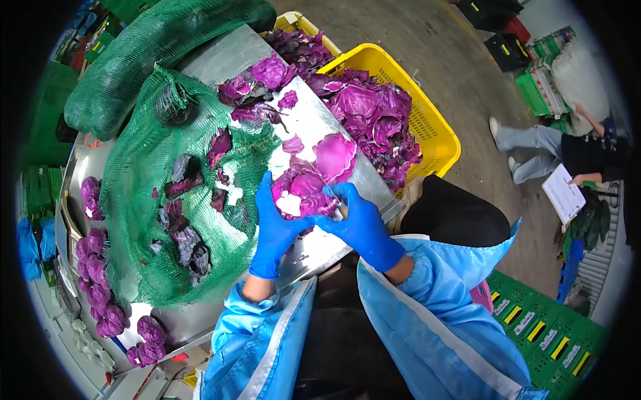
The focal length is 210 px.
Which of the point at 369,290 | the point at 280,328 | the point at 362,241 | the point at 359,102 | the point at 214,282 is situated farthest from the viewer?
the point at 359,102

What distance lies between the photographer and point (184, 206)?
0.391m

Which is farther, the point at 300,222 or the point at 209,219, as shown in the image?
the point at 209,219

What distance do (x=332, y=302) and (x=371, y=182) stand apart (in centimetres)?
28.1

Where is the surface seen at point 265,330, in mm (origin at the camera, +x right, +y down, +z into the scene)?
(-85, 181, 230)

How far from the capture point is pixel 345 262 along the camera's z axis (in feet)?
1.367

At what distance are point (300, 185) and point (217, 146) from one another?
24.4cm

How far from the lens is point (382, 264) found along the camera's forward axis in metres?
0.309

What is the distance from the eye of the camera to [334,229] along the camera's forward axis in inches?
12.86

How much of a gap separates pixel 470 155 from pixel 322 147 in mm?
1438

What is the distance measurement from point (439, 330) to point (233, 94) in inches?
23.47

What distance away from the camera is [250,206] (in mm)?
388

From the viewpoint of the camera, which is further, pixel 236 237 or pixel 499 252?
pixel 236 237

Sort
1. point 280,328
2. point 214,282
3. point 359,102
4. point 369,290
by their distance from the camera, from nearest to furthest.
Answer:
point 280,328, point 369,290, point 214,282, point 359,102

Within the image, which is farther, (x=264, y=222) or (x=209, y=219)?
(x=209, y=219)

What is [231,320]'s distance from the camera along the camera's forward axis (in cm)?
28.1

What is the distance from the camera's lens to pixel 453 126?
1278mm

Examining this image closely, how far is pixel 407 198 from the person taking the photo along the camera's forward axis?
24.94 inches

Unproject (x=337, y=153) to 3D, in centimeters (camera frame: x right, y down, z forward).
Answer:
(2.1, -9.5, 42.4)

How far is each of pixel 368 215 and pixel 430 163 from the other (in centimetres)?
66.3

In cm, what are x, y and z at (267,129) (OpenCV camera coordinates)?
(-12.8, -14.9, 40.8)

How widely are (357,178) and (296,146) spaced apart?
0.515 feet

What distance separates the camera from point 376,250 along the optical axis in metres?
0.312
